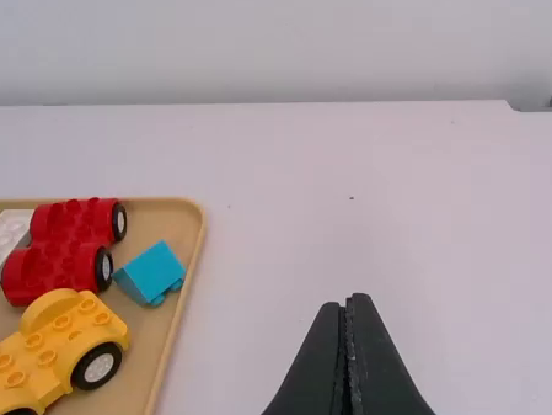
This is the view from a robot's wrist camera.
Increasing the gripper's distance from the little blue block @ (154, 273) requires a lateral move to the right.
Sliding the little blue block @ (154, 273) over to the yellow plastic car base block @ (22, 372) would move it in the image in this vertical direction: down.
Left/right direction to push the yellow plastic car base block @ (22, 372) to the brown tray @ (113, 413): right.
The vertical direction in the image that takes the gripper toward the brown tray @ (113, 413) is down.
